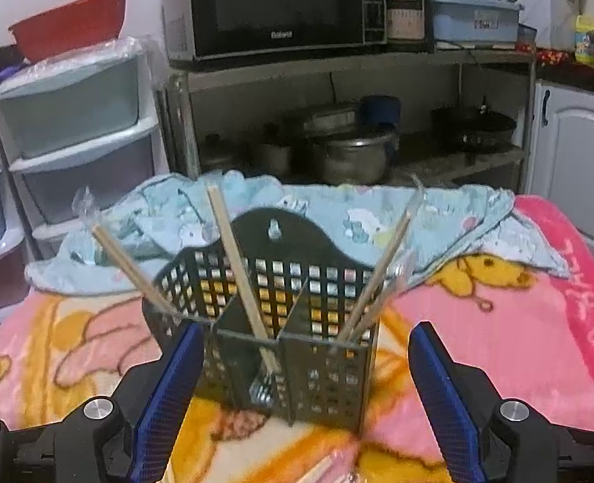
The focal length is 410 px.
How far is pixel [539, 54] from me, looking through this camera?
about 43.1 inches
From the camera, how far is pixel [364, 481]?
about 10.4 inches
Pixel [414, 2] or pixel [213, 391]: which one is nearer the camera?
pixel [213, 391]
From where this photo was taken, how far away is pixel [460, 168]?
about 45.3 inches
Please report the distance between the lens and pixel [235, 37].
about 28.8 inches
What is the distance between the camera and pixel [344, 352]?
about 10.1 inches
